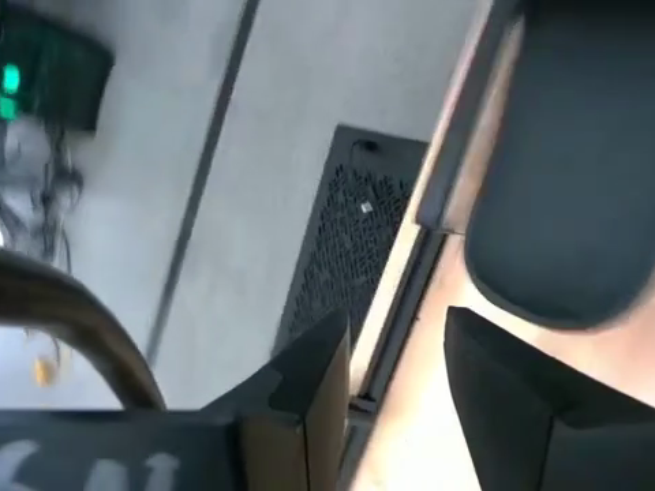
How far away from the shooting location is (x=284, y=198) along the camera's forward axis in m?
1.638

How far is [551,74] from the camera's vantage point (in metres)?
0.171

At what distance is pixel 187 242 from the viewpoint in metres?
1.941

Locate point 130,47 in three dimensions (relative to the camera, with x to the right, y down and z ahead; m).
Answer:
(-0.984, -0.996, 2.289)

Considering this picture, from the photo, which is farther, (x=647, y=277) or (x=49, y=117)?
(x=49, y=117)

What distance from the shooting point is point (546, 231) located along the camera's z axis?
0.169 meters

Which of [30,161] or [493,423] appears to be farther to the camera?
[30,161]

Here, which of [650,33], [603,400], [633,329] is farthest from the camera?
[633,329]

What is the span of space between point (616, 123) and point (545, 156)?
27mm

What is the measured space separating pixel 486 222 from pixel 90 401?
2509 millimetres

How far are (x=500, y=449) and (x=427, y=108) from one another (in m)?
1.359

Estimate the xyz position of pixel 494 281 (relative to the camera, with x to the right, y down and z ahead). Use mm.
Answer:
(71, 15, 182)

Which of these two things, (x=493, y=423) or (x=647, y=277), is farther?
(x=647, y=277)

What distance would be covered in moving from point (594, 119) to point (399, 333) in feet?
0.853

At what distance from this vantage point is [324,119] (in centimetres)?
156.3

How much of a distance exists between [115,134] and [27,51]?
48.4 centimetres

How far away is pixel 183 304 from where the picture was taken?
6.305 ft

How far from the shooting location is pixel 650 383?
0.284 metres

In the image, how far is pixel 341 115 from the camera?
1.516 meters

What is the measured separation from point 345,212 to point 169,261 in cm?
143.1

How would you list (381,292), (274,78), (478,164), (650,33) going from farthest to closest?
(274,78), (381,292), (478,164), (650,33)

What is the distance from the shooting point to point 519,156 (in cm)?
18.0

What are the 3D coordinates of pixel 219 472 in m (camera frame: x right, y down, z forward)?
(-0.009, 0.019, 0.037)
